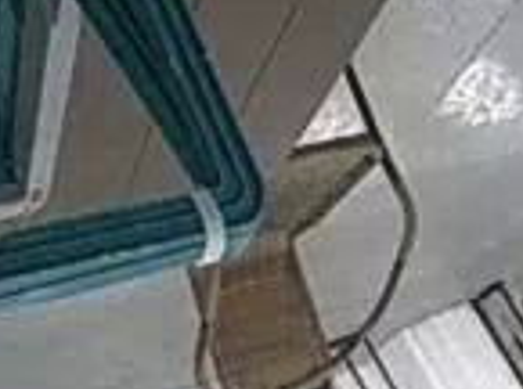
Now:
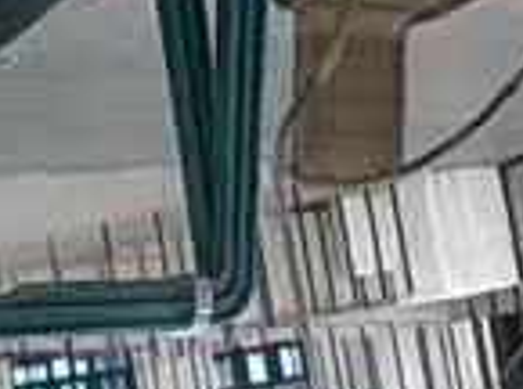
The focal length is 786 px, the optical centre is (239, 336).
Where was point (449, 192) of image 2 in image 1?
[431, 341]
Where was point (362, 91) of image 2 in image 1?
[270, 306]
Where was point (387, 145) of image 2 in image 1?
[310, 345]
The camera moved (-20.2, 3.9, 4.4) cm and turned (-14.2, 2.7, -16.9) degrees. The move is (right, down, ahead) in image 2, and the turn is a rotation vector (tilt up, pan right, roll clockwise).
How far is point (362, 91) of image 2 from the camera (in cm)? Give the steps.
Match in image 1: (270, 306)
Lens distortion: small
With the camera's turn undone = (270, 306) rotated by (14.2, -2.7, 16.9) degrees = (271, 113)
Shift in x = 271 - 362 = -91 px
Pixels from centre = 271 - 239 = 32 px
Depth = (focal length * move right - pixels from centre * move ahead) / shift = (786 * (-20.2) - 32 * 4.4) / (-91) = (-15877.2 - 140.8) / (-91) = -16018 / (-91) = 176.0 cm
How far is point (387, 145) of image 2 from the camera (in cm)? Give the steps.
Match in image 1: (310, 345)
Lens distortion: small
With the camera's turn undone = (310, 345) rotated by (14.2, -2.7, 16.9) degrees = (298, 165)
Shift in x = 298 - 387 = -89 px
Pixels from centre = 298 - 239 = 59 px
Depth = (focal length * move right - pixels from centre * move ahead) / shift = (786 * (-20.2) - 59 * 4.4) / (-89) = (-15877.2 - 259.6) / (-89) = -16136.8 / (-89) = 181.3 cm
